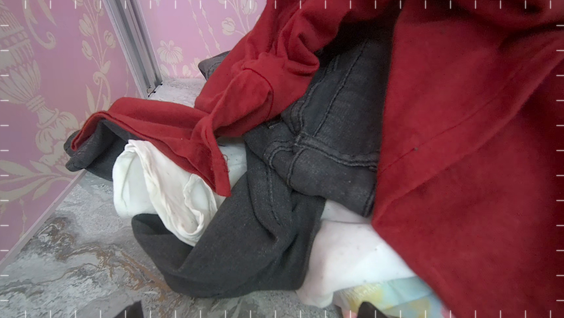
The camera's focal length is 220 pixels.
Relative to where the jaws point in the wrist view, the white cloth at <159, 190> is 26 millimeters up.
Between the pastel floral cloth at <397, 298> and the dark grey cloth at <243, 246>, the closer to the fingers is the dark grey cloth.
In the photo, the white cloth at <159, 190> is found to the left of the gripper.
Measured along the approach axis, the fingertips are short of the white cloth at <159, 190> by 60 millimeters.
